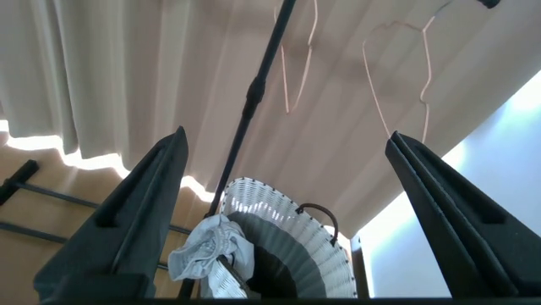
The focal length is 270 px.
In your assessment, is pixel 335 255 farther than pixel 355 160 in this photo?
No

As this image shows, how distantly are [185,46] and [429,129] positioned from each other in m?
0.85

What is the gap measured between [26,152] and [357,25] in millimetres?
1253

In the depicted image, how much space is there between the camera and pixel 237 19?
74.9 cm

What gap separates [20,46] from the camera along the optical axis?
0.81 m

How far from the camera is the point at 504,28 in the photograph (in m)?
0.71

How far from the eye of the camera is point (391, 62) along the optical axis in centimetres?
84.5

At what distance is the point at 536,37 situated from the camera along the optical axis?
2.260 ft

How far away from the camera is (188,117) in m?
1.00

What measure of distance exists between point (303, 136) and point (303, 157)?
11.7 centimetres

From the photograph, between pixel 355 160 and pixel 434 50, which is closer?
pixel 434 50

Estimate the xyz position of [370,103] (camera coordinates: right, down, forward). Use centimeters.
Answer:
(35.8, -17.3, 95.9)

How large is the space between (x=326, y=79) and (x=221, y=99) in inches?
14.26

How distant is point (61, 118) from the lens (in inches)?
39.86

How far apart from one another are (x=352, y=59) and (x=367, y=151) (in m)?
0.41

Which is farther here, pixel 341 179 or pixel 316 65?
pixel 341 179

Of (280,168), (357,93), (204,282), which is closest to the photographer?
(204,282)

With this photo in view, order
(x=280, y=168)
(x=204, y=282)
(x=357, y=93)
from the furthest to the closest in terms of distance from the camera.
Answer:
(x=280, y=168) > (x=357, y=93) > (x=204, y=282)

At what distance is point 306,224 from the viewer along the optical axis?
815mm

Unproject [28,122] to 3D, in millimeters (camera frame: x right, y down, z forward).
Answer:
(-907, -115, 1011)

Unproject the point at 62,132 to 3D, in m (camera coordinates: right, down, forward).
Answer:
(-0.807, -0.080, 1.049)

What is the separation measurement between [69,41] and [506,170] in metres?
1.29

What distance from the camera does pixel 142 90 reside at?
0.91m
